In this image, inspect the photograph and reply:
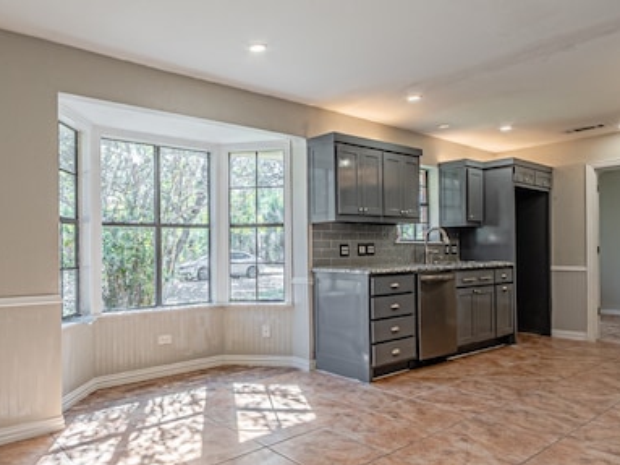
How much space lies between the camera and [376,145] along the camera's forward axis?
471cm

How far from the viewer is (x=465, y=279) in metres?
5.07

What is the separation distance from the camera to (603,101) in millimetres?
4898

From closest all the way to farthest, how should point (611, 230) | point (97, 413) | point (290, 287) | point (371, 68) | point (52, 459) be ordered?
point (52, 459) → point (97, 413) → point (371, 68) → point (290, 287) → point (611, 230)

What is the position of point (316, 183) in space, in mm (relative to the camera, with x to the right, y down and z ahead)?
(26, -445, 4403)

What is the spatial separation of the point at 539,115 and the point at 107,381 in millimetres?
4989

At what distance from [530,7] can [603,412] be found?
264 centimetres

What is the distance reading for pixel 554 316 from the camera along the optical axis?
250 inches

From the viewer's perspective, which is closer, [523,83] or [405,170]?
[523,83]

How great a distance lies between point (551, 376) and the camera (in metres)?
4.37

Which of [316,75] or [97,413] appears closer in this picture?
[97,413]

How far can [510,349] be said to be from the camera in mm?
5507

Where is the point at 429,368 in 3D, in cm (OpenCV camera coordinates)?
(108, 129, 452)

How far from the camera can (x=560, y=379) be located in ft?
14.0

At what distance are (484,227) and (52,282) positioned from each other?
16.7ft

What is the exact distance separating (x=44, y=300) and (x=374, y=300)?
2598 mm

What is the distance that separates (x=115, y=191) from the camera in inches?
151

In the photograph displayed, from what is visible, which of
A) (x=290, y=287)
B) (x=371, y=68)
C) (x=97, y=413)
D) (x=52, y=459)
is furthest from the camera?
(x=290, y=287)

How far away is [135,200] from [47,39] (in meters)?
1.56

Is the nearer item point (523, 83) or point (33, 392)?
point (33, 392)

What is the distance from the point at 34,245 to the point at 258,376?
2227 millimetres

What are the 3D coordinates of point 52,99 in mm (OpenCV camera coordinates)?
(-1644, -850, 2732)

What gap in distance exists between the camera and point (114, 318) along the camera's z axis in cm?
367
